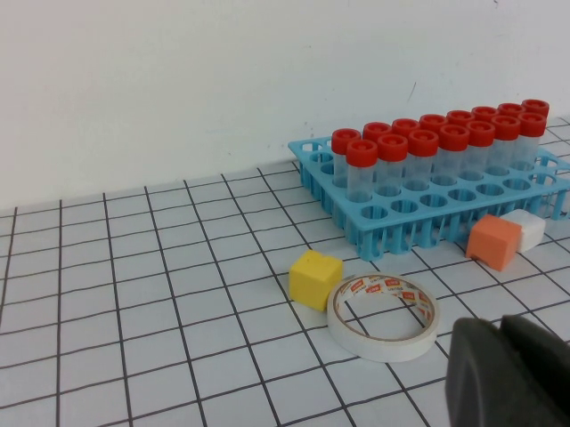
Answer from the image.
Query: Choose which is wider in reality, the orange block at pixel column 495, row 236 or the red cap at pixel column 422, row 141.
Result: the orange block
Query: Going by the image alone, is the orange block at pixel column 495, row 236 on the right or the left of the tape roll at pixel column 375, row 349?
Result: right
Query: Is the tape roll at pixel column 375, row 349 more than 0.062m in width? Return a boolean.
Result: true
